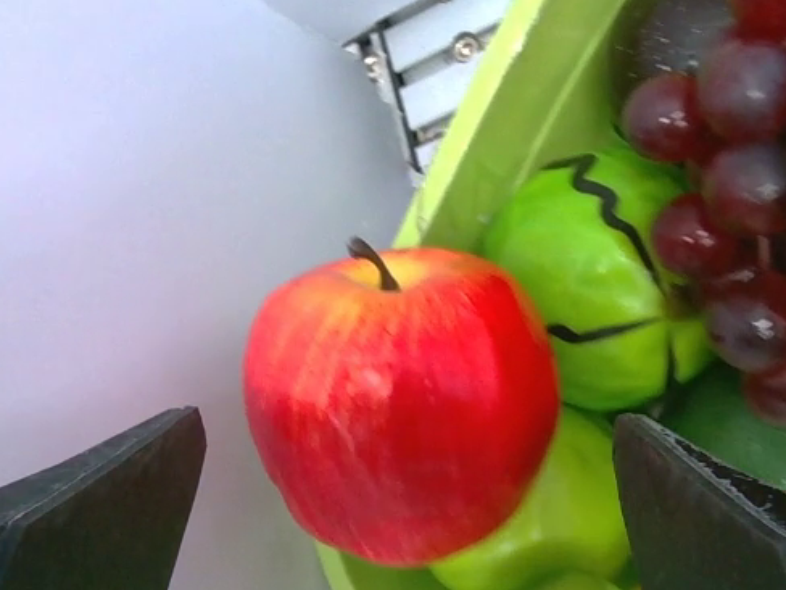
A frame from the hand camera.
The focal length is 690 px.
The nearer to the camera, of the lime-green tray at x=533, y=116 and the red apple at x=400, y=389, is the red apple.
